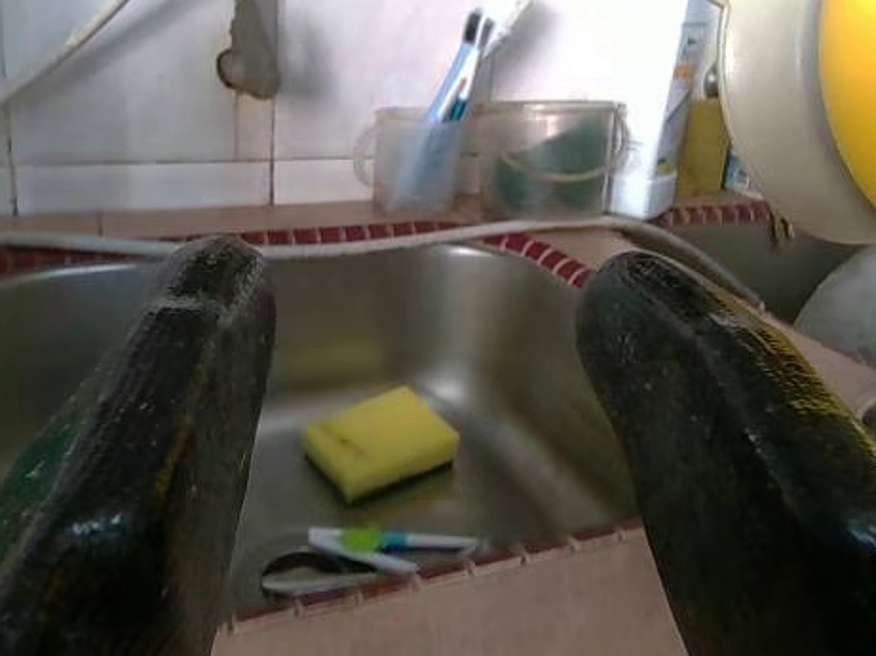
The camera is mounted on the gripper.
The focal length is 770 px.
(1) For this image, determine the depth of the yellow sponge. [centimetres] A rough figure will do.
Solution: 54 centimeters
(2) How long is the yellow sponge from one end to the other in centimetres? A rough figure will do.
Solution: 9 centimeters
